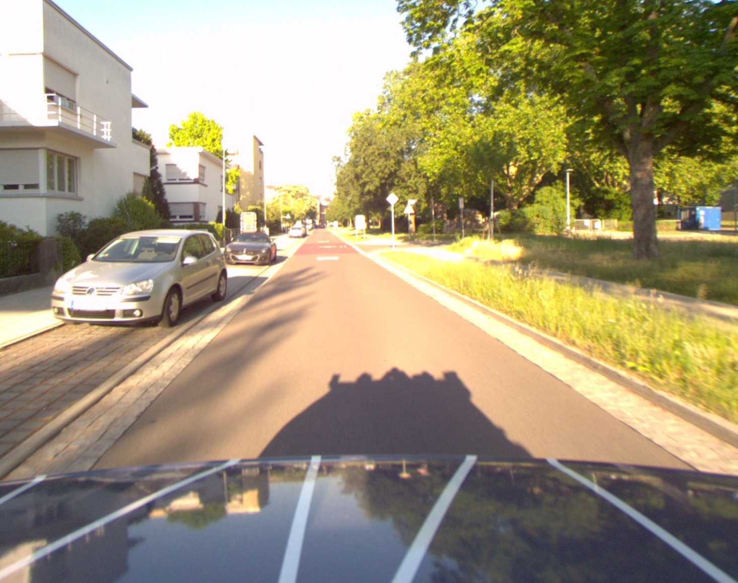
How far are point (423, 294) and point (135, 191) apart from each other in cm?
1512

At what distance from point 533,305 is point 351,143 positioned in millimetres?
32303

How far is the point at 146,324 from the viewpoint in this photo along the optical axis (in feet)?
20.4

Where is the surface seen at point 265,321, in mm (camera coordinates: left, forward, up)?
(1888, 8057, -501)

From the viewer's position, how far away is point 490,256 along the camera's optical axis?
63.9ft

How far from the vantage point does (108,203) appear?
19.0 meters

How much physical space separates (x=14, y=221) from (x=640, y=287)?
1851cm

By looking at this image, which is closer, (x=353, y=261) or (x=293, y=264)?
(x=293, y=264)

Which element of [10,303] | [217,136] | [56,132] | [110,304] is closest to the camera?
[110,304]

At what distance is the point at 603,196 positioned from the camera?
4908 cm

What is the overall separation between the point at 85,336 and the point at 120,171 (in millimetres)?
16553

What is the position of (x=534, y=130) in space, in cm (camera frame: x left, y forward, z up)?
(-1139, 3259, 1139)

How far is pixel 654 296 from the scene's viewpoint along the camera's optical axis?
9.96 m

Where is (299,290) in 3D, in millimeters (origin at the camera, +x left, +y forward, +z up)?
(1867, 11740, 51)

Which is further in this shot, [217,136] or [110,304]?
[217,136]

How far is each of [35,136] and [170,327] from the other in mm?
12509

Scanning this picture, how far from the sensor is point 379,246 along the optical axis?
35678 mm

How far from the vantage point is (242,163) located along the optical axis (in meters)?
65.8

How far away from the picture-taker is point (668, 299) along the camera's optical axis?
9.46 m

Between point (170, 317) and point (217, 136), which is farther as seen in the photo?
point (217, 136)

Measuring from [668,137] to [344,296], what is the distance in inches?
375

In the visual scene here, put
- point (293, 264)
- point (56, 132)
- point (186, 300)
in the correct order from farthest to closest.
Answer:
point (293, 264) > point (56, 132) > point (186, 300)

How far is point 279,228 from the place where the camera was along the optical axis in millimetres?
74303
